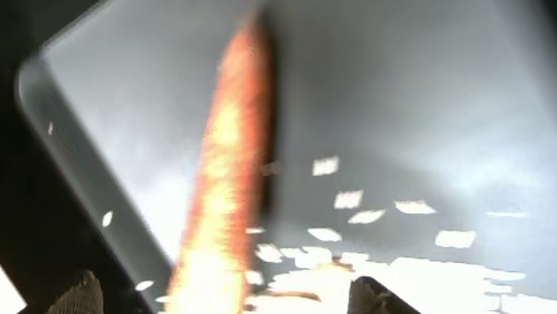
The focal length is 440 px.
Seen from the camera, which is farther off, point [512, 157] or point [270, 287]?

point [270, 287]

what is distance of point [446, 75] to the camera
(Unit: cm)

approximately 14.3 cm

Compute the depth of point [188, 179] in camera coordinates. (Unit: cm)

approximately 16.5 cm

I'd like the distance from the camera to point [481, 146]. (Unit: cm)

approximately 14.8 cm

distance from camera to point [126, 142], in cm?

approximately 16.4 cm

What is the Euclidean distance between point [512, 157] and point [270, 287], in cm?

approximately 9.5 cm

